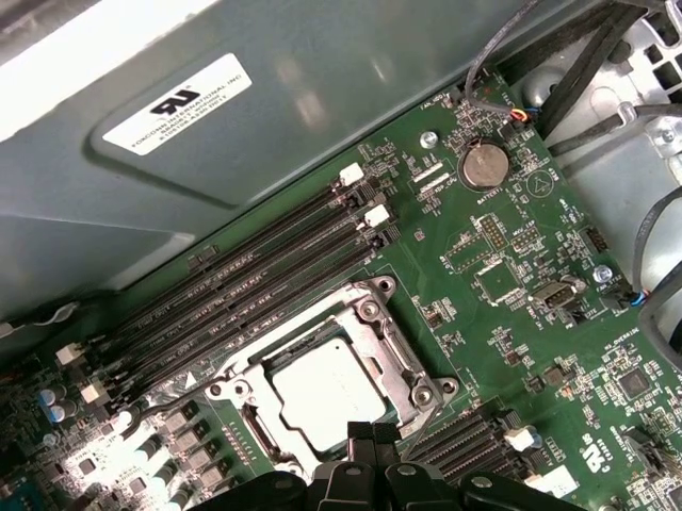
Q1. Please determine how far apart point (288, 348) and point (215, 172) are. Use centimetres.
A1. 9 cm

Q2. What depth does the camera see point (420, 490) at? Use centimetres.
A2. 10 cm

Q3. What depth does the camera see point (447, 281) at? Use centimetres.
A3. 19 cm

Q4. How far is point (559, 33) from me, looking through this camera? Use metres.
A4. 0.20 m

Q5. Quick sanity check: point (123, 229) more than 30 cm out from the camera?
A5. No

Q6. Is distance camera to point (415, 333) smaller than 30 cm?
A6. Yes

